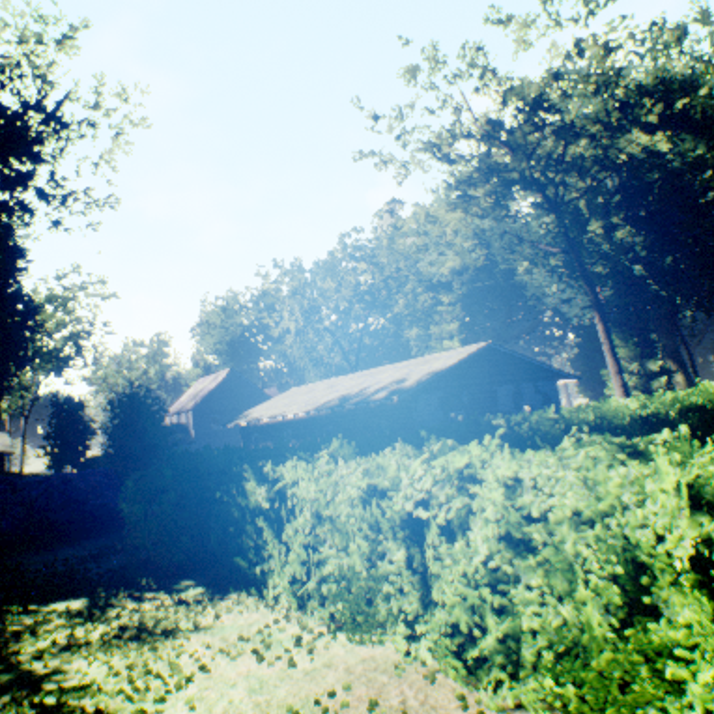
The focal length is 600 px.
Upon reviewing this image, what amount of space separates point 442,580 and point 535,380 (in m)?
26.8

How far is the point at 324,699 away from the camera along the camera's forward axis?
7.00m

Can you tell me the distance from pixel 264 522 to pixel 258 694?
417 cm

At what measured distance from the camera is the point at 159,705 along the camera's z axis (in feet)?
23.8

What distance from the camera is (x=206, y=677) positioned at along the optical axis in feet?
26.0

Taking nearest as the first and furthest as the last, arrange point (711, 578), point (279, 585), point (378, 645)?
1. point (711, 578)
2. point (378, 645)
3. point (279, 585)

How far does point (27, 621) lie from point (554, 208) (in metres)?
33.7

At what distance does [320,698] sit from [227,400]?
211 feet

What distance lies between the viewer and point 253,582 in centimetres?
1164

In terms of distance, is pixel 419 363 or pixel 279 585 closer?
pixel 279 585

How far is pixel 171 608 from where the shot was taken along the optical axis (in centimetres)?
1116

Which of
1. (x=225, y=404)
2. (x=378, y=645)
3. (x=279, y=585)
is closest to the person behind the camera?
(x=378, y=645)

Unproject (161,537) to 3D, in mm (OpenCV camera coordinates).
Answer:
(-4286, 3847, 13294)

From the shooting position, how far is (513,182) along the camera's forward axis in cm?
3553

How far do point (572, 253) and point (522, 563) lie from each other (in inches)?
1324

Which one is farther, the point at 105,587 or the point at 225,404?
the point at 225,404

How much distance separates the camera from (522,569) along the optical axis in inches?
254

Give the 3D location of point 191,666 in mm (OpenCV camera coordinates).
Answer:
(-2224, 4027, 8345)

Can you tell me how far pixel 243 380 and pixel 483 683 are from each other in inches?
2603

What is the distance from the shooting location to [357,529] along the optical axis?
901 centimetres

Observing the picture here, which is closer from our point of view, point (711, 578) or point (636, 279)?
point (711, 578)

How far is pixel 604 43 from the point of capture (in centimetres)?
2980

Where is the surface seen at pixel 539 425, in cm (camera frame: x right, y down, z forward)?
(621, 223, 2174)
